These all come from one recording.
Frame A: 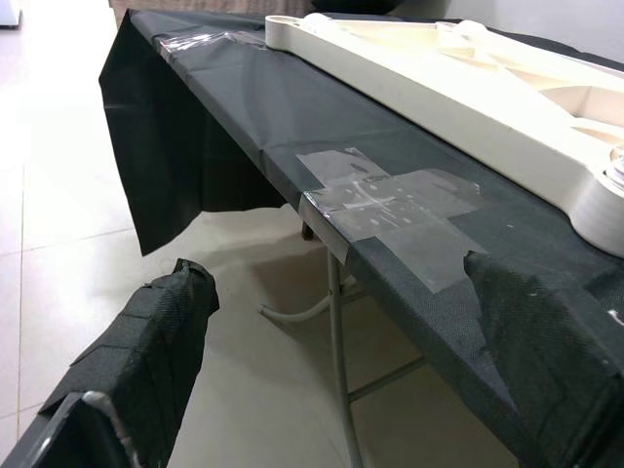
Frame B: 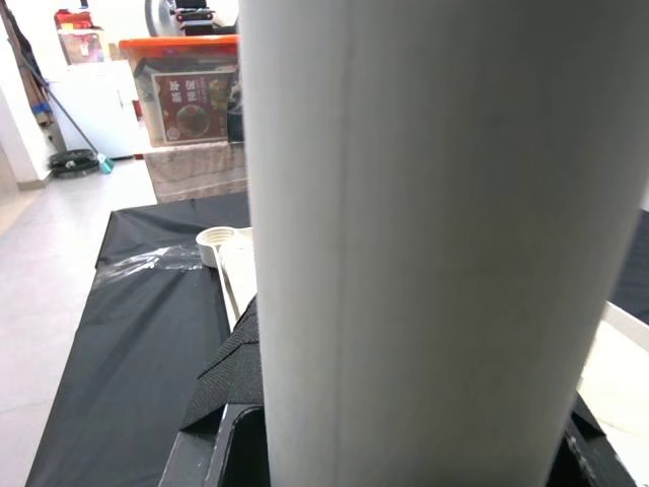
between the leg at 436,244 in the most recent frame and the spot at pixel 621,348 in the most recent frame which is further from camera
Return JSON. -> {"estimate": "spot at pixel 621,348 in the most recent frame"}
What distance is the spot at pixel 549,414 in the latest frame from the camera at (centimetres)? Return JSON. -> {"estimate_cm": 6}
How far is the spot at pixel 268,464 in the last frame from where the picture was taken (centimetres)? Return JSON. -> {"estimate_cm": 7}
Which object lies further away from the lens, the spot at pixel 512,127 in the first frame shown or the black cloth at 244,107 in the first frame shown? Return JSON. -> {"estimate": "black cloth at 244,107 in the first frame shown"}
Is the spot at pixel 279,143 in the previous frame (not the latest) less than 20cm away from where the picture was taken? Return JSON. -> {"estimate": false}
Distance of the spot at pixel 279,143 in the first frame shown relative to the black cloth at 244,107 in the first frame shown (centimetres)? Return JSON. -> {"estimate_cm": 8}
